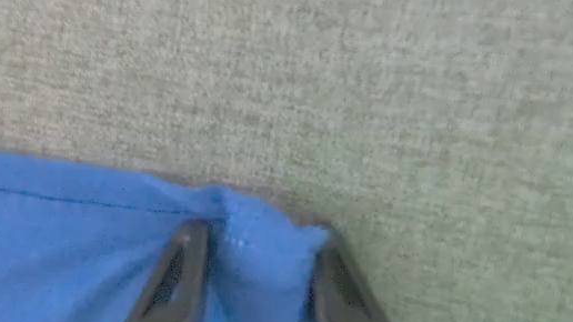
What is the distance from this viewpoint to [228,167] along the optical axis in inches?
3.73

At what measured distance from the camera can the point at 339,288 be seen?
0.257ft

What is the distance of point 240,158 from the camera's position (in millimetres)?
94

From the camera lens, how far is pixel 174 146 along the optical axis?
0.314ft

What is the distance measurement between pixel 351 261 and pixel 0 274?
0.062 m

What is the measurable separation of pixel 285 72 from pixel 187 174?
0.081 feet

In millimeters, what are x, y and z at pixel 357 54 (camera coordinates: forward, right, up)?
(92, 12, 18)

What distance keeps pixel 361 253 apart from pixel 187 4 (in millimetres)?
53

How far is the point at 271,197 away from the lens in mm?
94

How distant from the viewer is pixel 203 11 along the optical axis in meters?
0.096

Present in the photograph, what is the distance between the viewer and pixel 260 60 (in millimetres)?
94

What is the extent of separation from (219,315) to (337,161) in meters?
0.033

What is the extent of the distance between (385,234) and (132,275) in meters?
0.043

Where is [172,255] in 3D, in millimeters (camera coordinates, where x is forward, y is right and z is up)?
(84, -18, -15)

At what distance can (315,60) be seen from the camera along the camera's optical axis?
0.093 m

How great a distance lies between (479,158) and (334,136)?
23mm

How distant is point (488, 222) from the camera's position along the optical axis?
89 millimetres

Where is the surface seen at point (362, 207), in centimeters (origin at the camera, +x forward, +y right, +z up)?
(9.1, 1.2, -0.8)
